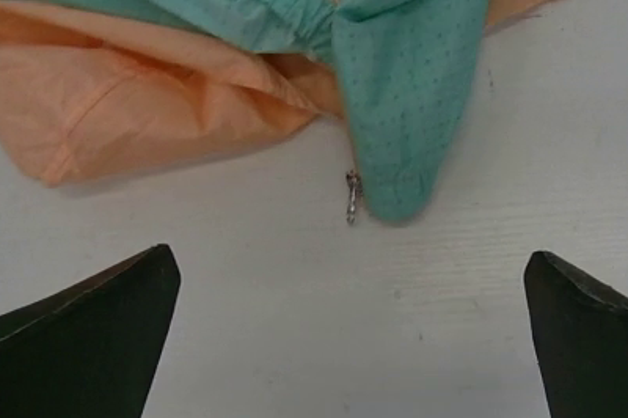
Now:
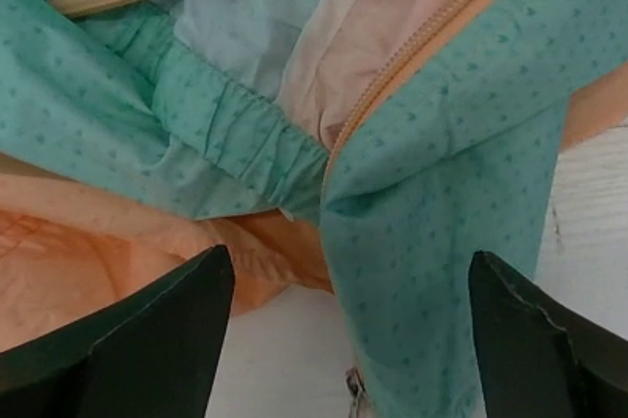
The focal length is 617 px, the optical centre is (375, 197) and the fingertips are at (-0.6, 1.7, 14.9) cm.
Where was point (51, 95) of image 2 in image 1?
out of view
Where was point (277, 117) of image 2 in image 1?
out of view
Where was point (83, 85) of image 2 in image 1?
out of view
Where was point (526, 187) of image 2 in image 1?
[460, 24]
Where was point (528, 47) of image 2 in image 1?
out of view
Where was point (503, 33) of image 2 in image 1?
out of view
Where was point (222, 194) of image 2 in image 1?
[271, 30]
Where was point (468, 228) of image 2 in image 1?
[424, 49]
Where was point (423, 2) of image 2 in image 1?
out of view
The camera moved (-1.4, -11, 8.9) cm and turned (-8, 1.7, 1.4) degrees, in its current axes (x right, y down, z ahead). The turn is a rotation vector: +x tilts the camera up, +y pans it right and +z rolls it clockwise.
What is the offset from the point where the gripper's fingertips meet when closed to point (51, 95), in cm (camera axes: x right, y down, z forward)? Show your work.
Same point in image 1: out of view, so can't triangulate
Estimated depth ≈ 15.8 cm
Right of the camera = (x − centre x) × depth ÷ focal length = (51 − 375) × 15.8 ÷ 617 = -8.3 cm
Down from the camera = (y − centre y) × depth ÷ focal length = (95 − 197) × 15.8 ÷ 617 = -2.6 cm
Offset = (right, down, depth) − fingertips = (-8.3, -2.6, 15.8) − (-0.6, 1.7, 14.9) = (-7.7, -4.3, 0.9) cm
Between the fingers? no
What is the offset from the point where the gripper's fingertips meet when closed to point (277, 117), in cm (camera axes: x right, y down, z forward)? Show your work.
Same point in image 1: out of view, so can't triangulate
Estimated depth ≈ 16.6 cm
Right of the camera = (x − centre x) × depth ÷ focal length = (277 − 375) × 16.6 ÷ 617 = -2.6 cm
Down from the camera = (y − centre y) × depth ÷ focal length = (117 − 197) × 16.6 ÷ 617 = -2.2 cm
Offset = (right, down, depth) − fingertips = (-2.6, -2.2, 16.6) − (-0.6, 1.7, 14.9) = (-2.0, -3.9, 1.7) cm
Between the fingers? no
